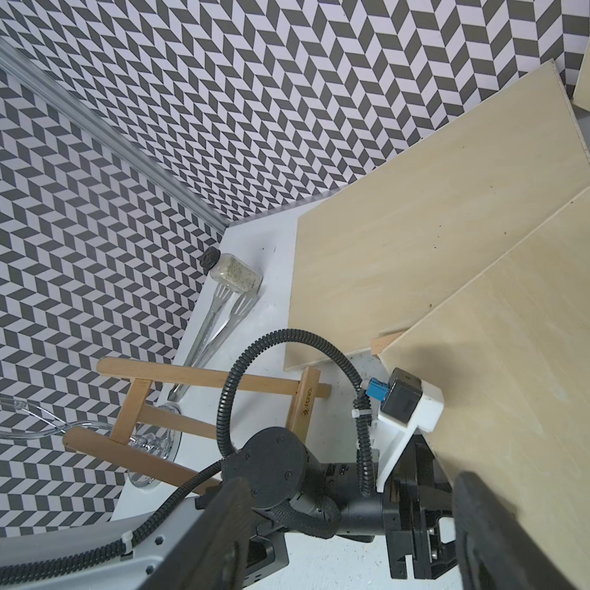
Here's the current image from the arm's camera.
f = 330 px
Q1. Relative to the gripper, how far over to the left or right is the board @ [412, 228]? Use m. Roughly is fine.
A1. right 0.12m

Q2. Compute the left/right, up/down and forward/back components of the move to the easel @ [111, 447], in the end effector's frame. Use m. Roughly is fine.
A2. left 0.22m, then down 0.18m, then forward 0.18m

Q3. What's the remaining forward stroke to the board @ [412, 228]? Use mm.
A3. 389mm

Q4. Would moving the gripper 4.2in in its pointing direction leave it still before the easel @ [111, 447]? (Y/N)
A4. Y

